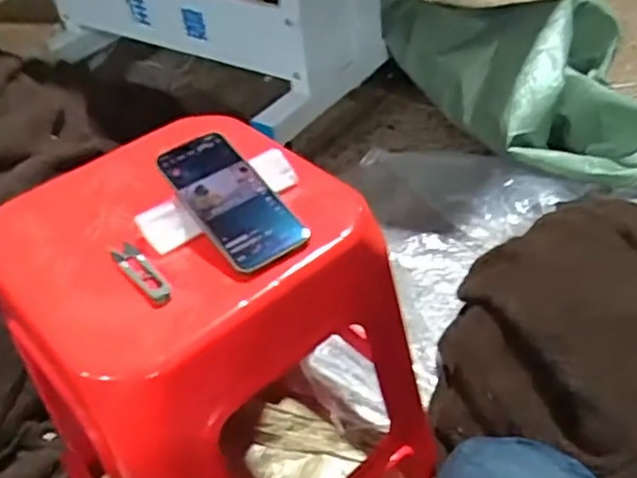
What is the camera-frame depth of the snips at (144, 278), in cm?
57.2
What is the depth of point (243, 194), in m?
0.592
